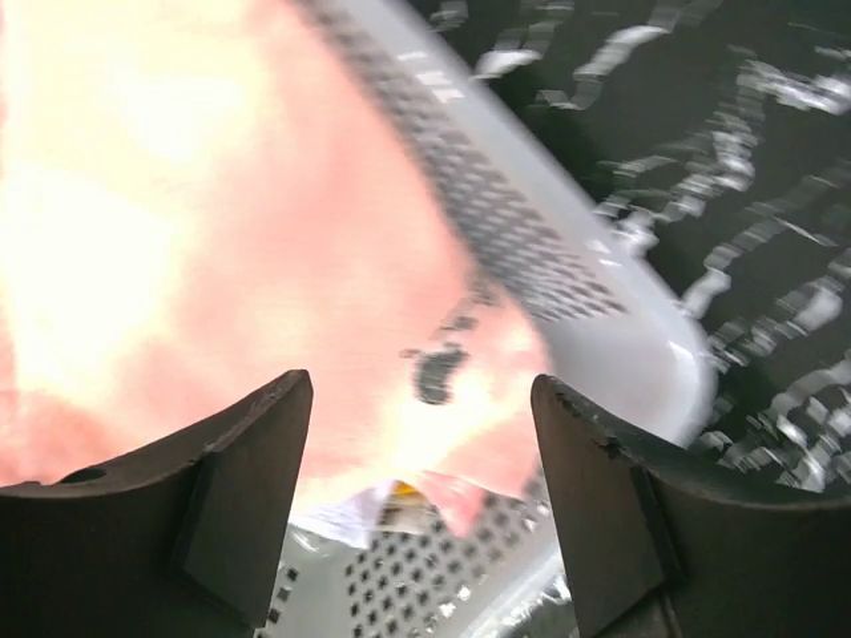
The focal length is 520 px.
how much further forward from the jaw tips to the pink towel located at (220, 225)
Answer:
7.3 cm
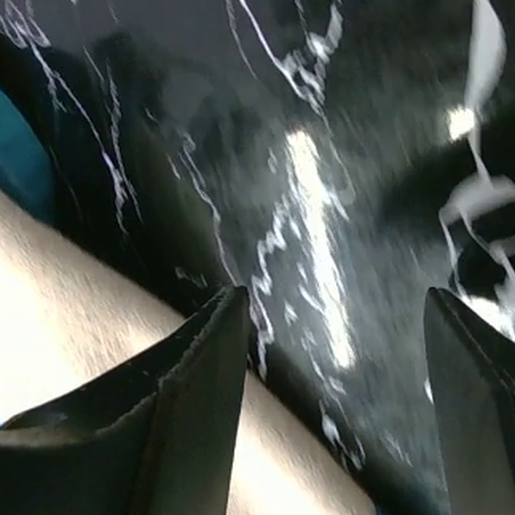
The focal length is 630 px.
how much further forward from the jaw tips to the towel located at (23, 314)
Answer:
2.2 cm
